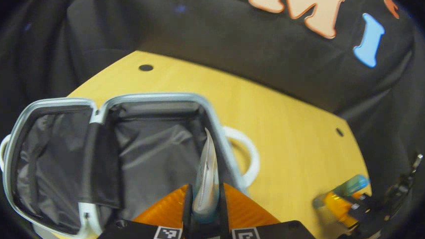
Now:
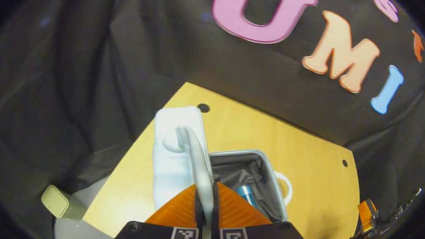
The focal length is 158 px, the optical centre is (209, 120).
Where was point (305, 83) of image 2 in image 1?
[261, 26]
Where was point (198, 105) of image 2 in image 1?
[140, 66]
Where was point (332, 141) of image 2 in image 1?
[319, 107]
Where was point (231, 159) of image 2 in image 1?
[156, 108]
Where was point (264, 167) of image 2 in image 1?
[207, 120]
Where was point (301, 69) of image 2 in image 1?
[251, 10]
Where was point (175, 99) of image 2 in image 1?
[117, 64]
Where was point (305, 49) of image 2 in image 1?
out of view
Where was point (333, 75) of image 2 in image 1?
[294, 14]
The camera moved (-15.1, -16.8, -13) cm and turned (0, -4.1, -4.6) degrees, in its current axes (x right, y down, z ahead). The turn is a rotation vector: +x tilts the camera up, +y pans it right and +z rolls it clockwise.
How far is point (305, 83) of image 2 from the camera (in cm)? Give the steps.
In image 1: (261, 26)
Lens distortion: too large to triangulate
Depth ~ 53.8 cm
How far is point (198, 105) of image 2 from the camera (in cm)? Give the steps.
In image 1: (140, 66)
Lens distortion: too large to triangulate
Depth ~ 67.2 cm
